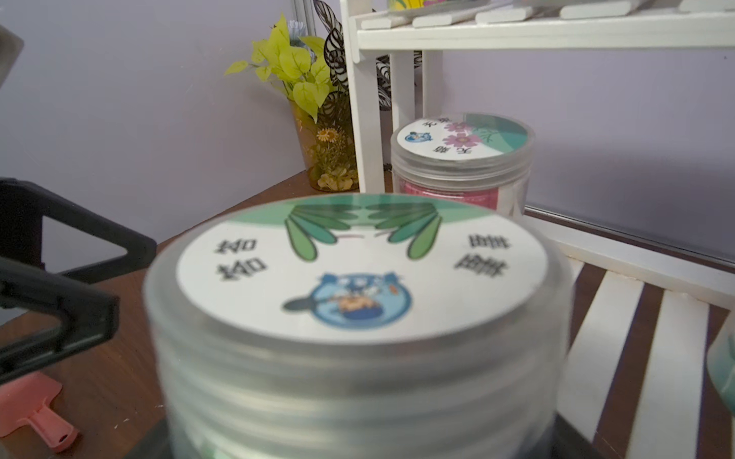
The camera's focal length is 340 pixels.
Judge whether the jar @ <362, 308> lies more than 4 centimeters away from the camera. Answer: yes
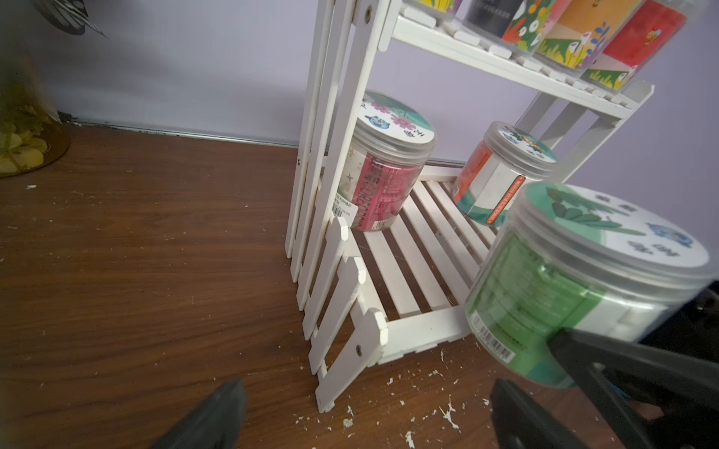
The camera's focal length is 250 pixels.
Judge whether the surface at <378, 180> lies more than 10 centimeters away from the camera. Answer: yes
